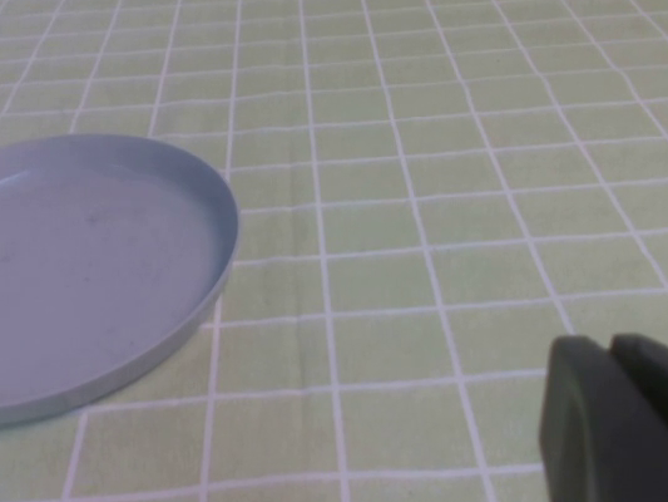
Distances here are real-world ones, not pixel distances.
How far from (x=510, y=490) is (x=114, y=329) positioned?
168mm

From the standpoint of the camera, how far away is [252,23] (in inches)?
22.26

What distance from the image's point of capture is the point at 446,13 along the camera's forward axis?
559 millimetres

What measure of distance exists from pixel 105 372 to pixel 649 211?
26.1 centimetres

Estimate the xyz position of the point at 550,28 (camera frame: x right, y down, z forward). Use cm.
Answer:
(14.9, -15.3, 53.1)

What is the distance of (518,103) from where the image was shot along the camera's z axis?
0.455 metres

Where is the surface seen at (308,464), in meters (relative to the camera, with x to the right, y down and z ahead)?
(-0.009, 0.075, 0.266)

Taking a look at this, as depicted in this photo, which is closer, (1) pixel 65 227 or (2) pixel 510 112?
(1) pixel 65 227

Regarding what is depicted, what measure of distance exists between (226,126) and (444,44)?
169mm

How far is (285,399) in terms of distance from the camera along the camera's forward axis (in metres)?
0.288

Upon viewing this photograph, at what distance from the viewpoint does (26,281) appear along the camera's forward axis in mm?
342

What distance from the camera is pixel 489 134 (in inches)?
16.95

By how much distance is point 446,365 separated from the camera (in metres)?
0.300

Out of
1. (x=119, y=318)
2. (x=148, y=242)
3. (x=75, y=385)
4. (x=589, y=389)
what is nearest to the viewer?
(x=589, y=389)

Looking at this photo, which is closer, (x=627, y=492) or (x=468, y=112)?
(x=627, y=492)

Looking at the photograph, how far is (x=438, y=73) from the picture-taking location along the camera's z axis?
48.9 cm

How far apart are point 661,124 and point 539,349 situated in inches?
7.67

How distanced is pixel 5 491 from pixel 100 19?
1.393 ft

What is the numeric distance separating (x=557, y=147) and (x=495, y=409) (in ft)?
0.617

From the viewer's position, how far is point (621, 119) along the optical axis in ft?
1.433

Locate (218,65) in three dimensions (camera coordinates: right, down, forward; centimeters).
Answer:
(-7.8, -12.5, 51.3)

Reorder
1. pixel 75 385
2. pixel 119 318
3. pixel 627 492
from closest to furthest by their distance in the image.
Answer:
pixel 627 492
pixel 75 385
pixel 119 318

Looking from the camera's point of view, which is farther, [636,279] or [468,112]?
[468,112]
